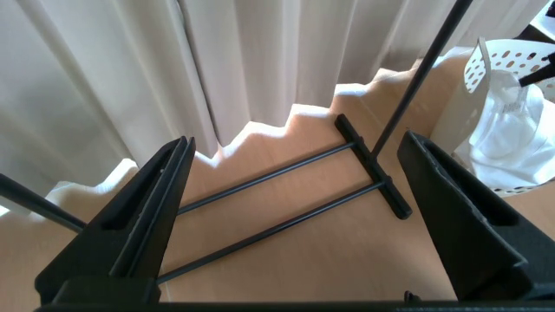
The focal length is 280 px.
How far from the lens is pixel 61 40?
1.694 ft

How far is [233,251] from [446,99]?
991 mm

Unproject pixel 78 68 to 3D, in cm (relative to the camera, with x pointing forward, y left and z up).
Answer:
(55.5, 38.3, 17.0)

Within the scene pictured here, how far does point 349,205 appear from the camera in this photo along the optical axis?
881 millimetres

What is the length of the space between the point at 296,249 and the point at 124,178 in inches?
23.58

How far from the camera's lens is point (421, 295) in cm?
74.2

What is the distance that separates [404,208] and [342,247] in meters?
0.224

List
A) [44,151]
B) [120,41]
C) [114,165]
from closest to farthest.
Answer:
1. [120,41]
2. [44,151]
3. [114,165]

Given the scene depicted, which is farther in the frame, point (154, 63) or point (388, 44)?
point (388, 44)

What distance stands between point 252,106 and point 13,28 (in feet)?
1.923

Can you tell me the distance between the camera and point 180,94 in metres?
0.717

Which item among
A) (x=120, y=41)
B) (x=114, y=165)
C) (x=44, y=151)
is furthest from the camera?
(x=114, y=165)

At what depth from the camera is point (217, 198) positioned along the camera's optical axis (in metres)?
0.885

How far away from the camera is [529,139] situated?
0.586m

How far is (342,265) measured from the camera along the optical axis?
0.788 m

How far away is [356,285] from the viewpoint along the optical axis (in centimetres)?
76.1

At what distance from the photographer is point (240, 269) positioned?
2.567 ft

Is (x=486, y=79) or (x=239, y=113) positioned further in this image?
(x=239, y=113)

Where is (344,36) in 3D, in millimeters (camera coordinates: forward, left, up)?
(806, -202, 336)

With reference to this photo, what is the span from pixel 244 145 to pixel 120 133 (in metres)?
0.410

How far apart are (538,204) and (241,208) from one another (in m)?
0.921

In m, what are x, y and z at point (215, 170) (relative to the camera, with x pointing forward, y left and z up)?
(0.951, 0.194, -0.052)
